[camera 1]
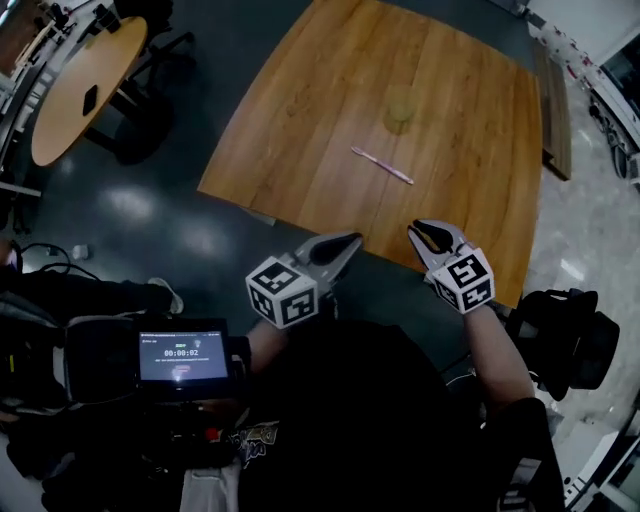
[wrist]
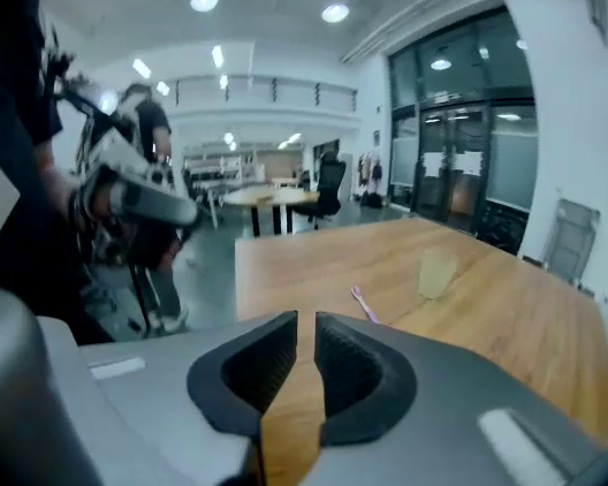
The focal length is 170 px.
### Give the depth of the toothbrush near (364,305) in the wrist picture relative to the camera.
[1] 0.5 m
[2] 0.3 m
2

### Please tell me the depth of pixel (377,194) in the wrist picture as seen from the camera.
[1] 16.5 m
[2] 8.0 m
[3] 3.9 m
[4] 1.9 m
3

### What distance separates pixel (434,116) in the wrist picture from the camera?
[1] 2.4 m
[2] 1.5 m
1

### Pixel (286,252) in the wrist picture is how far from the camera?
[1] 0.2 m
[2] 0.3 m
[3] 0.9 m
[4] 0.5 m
4

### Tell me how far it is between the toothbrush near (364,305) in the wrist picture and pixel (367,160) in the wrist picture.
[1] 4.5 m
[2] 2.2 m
1

